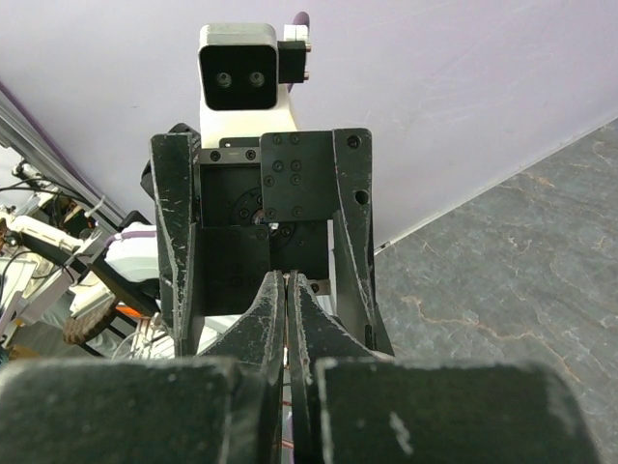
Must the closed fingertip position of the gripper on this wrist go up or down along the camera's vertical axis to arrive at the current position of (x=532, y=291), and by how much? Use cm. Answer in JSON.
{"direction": "down", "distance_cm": 6.0}

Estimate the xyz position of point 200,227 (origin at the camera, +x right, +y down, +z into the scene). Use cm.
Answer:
(-5.6, -0.2, 21.4)

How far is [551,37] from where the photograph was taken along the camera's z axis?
2.152 ft

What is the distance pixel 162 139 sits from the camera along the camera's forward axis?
209 mm

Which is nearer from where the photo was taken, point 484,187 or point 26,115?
point 26,115

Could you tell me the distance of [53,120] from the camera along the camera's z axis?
62.0 cm

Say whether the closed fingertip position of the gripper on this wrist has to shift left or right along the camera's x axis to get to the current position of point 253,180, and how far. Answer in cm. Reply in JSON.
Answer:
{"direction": "left", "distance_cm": 2.4}

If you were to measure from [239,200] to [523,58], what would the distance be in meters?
0.631

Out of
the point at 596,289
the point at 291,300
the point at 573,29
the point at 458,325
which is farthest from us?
the point at 573,29

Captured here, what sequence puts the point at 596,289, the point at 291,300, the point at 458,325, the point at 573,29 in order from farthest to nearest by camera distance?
the point at 573,29 → the point at 458,325 → the point at 596,289 → the point at 291,300

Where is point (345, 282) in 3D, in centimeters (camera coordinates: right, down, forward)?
(1.6, 2.3, 18.9)

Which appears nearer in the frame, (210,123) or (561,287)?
(210,123)

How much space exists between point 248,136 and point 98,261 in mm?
360

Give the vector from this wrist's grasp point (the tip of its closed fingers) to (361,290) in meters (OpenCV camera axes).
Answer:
(0.029, 0.006, 0.023)

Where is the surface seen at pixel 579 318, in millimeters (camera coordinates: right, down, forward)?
(319, 102, 499)

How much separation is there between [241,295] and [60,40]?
539mm

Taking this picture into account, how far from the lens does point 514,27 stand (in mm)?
640

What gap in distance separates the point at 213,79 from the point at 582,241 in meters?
0.546

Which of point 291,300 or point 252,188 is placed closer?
point 291,300

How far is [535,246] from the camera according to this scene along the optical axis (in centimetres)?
59.6

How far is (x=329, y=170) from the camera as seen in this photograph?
230 mm

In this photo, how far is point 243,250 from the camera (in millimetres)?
226

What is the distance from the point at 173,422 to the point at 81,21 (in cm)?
66.4

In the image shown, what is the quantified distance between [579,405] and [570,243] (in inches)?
8.79

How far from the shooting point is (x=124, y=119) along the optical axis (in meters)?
0.633

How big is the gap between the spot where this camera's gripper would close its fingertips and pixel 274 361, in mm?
74

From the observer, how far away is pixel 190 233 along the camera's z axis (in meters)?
0.187
